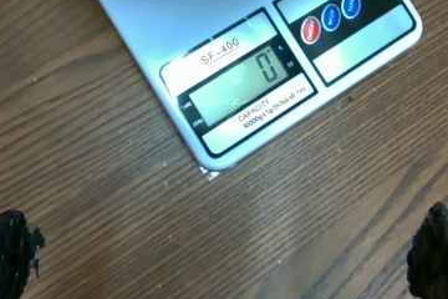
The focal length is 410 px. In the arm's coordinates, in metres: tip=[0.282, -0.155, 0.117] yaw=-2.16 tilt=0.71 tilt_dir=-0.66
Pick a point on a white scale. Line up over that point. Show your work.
White scale: at (252, 41)
Where the gripper would land: (214, 213)
Offset right in the picture ≈ 0.018 m
Offset up in the picture ≈ 0.089 m
Picture right, in the arm's axes = (cos(yaw), sin(yaw)) = (cos(-2.16), sin(-2.16)) = (-0.556, -0.831)
Picture up, in the arm's axes = (-sin(yaw), cos(yaw)) = (0.831, -0.556)
Move = offset right × picture right + offset up × picture up = 0.018 × (-0.556, -0.831) + 0.089 × (0.831, -0.556) = (0.064, -0.064) m
New position = tip + move = (0.282, -0.155) + (0.064, -0.064) = (0.346, -0.219) m
Length of the move = √(0.064² + (-0.064)²) = 0.091 m
Lined up already (within 0.02 m)? 0.091 ≥ 0.02, so no
